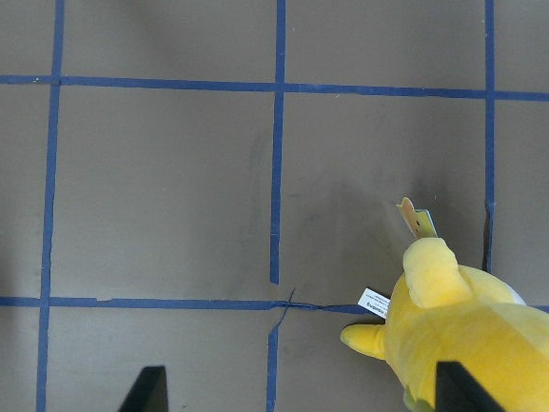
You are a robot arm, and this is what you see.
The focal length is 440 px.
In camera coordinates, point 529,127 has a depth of 0.498 m.
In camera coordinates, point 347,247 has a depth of 0.482 m.
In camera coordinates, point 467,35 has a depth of 0.499 m.
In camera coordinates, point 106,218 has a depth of 0.469 m.
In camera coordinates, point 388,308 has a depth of 0.413 m.
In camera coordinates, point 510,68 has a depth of 0.500 m.
